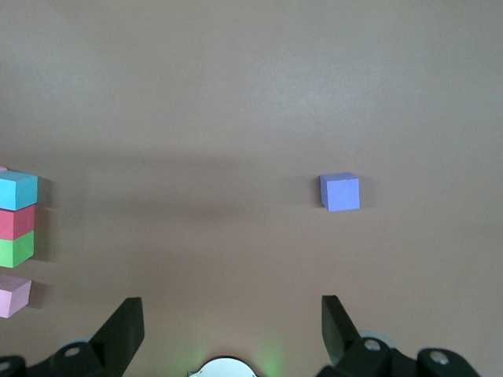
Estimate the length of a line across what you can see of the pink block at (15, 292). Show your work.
Real span: about 7.4 cm
Endpoints: (15, 276), (15, 311)
Apparent span = 311 - 276 = 35 px
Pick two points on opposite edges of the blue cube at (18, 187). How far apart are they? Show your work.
Real span: about 7.6 cm
Endpoints: (18, 172), (18, 209)
Apparent span = 209 - 172 = 37 px
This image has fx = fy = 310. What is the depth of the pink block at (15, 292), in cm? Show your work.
Depth = focal length * real span / apparent span = 310 * 7.4 / 35 = 65.5 cm
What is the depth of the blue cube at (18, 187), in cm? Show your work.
Depth = focal length * real span / apparent span = 310 * 7.6 / 37 = 63.7 cm
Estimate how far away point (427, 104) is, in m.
0.586
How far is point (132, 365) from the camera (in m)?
0.732
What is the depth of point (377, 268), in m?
0.665
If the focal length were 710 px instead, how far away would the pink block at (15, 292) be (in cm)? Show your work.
Depth = focal length * real span / apparent span = 710 * 7.4 / 35 = 150.1 cm
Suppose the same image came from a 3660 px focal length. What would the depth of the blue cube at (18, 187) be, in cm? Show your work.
Depth = focal length * real span / apparent span = 3660 * 7.6 / 37 = 751.8 cm
